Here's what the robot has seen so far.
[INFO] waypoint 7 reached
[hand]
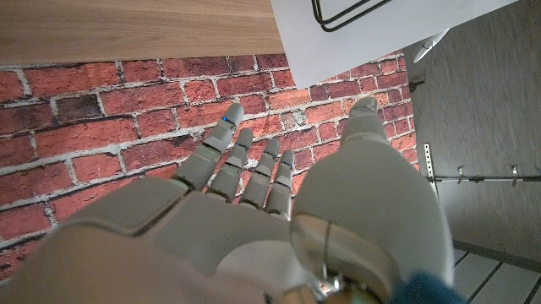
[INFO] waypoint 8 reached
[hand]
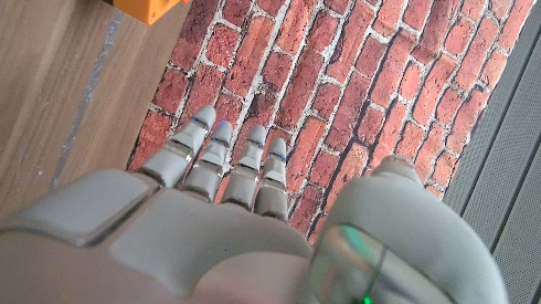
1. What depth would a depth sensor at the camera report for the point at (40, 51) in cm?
19.3 centimeters
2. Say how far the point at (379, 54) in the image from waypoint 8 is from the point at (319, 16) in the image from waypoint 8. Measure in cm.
17.8 centimeters
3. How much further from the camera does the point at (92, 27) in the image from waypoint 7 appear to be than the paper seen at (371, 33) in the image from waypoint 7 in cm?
17.5 centimeters
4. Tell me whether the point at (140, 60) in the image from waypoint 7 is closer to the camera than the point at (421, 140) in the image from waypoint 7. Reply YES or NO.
YES
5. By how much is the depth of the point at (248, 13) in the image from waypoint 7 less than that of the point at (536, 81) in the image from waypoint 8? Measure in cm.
73.2 centimeters
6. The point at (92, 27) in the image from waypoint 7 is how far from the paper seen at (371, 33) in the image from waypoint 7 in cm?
50.7 centimeters
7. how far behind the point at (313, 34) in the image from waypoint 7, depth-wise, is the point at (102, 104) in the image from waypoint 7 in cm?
24.5 centimeters
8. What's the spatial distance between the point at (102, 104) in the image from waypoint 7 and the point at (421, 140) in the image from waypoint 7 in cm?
225.2 centimeters
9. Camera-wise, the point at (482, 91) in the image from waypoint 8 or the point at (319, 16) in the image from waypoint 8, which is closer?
The point at (319, 16) in the image from waypoint 8
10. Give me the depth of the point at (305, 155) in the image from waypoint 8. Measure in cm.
62.4 centimeters
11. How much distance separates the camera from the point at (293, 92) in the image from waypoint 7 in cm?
67.4 centimeters
